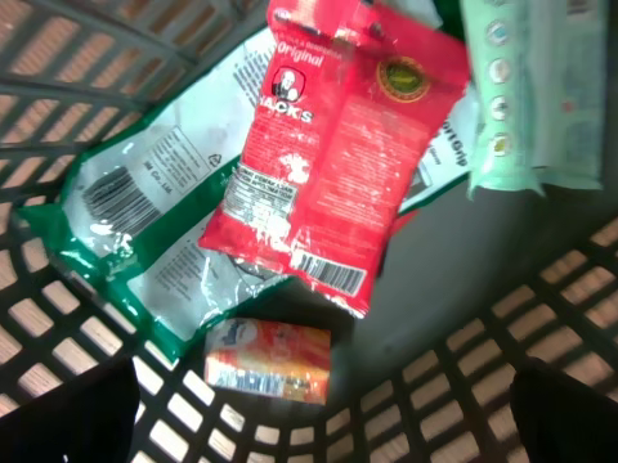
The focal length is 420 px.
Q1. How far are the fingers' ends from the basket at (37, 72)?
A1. Around 15.4cm.

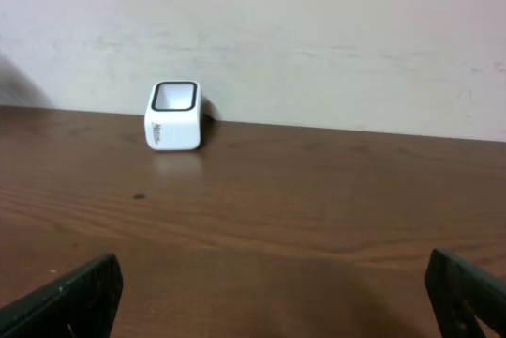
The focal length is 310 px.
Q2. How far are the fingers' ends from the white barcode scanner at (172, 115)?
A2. Around 42.7cm.

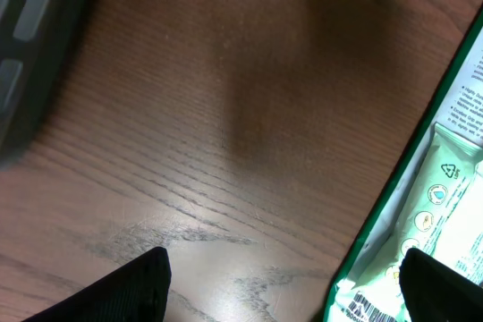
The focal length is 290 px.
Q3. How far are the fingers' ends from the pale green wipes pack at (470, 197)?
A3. Around 14.9cm.

